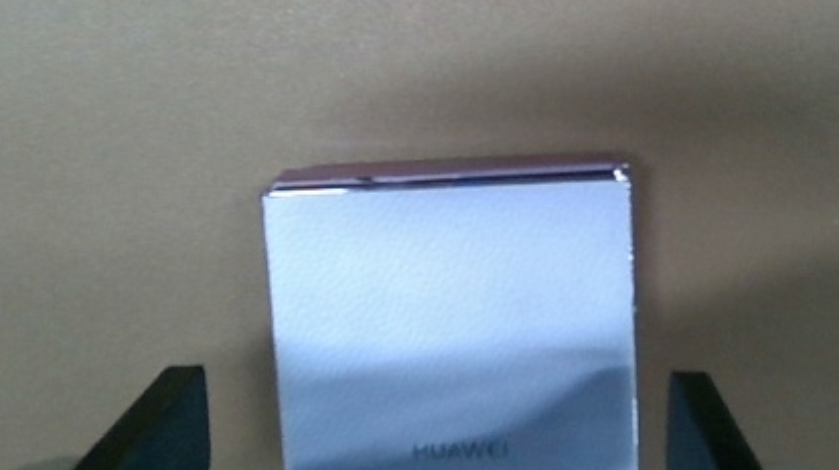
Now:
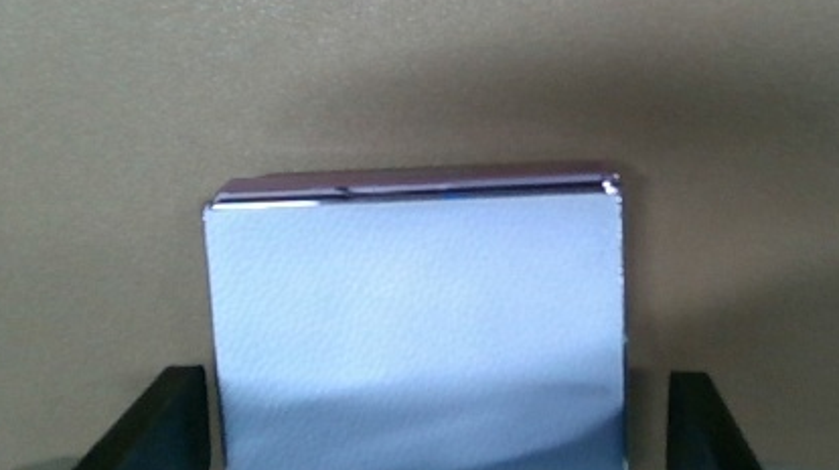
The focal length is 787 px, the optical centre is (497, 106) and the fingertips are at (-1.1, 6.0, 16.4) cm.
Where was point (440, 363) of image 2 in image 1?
[471, 331]
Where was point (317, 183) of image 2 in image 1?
[360, 173]
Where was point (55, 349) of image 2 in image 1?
[126, 323]
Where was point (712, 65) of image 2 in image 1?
[711, 67]
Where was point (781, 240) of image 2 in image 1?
[776, 225]
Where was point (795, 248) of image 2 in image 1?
[789, 232]
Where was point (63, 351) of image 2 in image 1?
[133, 325]
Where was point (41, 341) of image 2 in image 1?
[113, 316]
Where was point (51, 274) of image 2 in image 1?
[122, 256]
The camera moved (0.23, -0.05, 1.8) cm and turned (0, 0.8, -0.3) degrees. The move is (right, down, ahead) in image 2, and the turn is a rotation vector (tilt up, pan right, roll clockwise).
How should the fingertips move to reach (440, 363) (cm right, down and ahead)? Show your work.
In image 1: (471, 331)
Lens distortion: small
Corrected for the turn = (471, 331) rotated by (0, -0.8, 0.3) degrees = (459, 331)
Parallax in y = 331 − 363 = -32 px
Pixels from centre = 331 − 106 = 225 px
Depth = (focal length × move down − pixels from centre × move ahead) ÷ parallax = (787 × (-0.05) − 225 × 1.8) ÷ (-32) = (-39.35 − 405) ÷ (-32) = -444.35 ÷ (-32) = 13.9 cm
Right of the camera = (x − centre x) × depth ÷ focal length = (440 − 497) × 13.9 ÷ 787 = -1.0 cm
Down from the camera = (y − centre y) × depth ÷ focal length = (363 − 106) × 13.9 ÷ 787 = 4.5 cm
From the fingertips = (right, down, depth) − fingertips = (-1.0, 4.5, 13.9) − (-1.1, 6.0, 16.4) = (0.1, -1.5, -2.5) cm
Between the fingers? maybe
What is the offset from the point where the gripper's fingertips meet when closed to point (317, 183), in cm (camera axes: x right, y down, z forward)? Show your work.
In image 1: (360, 173)
Lens distortion: small
Corrected for the turn = (360, 173) rotated by (0, -0.8, 0.3) degrees = (348, 172)
Parallax in x = 348 − 317 = 31 px
Pixels from centre = 348 − 497 = -149 px
Depth = (focal length × move right − pixels from centre × move ahead) ÷ parallax = (787 × 0.23 − (-149) × 1.8) ÷ 31 = (181.01 − (-268.2)) ÷ 31 = 449.21 ÷ 31 = 14.5 cm
Right of the camera = (x − centre x) × depth ÷ focal length = (317 − 497) × 14.5 ÷ 787 = -3.3 cm
Down from the camera = (y − centre y) × depth ÷ focal length = (183 − 106) × 14.5 ÷ 787 = 1.4 cm
From the fingertips = (right, down, depth) − fingertips = (-3.3, 1.4, 14.5) − (-1.1, 6.0, 16.4) = (-2.2, -4.6, -1.9) cm
Between the fingers? no
